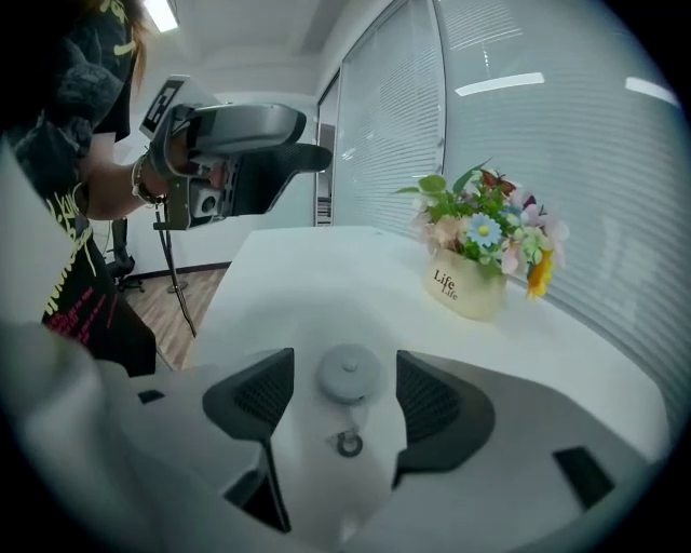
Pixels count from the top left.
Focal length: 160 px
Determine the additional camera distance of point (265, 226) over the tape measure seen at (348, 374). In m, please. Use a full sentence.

Depth-wise, point (265, 226) exceeds the tape measure seen at (348, 374) by 1.968 metres.

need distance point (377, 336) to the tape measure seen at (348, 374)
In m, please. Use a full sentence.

From point (377, 336) to the tape measure seen at (348, 374) it is 0.056 metres.

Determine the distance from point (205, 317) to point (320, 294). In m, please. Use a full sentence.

In the real scene, point (205, 317) and point (320, 294) are separated by 0.157 metres, point to point.

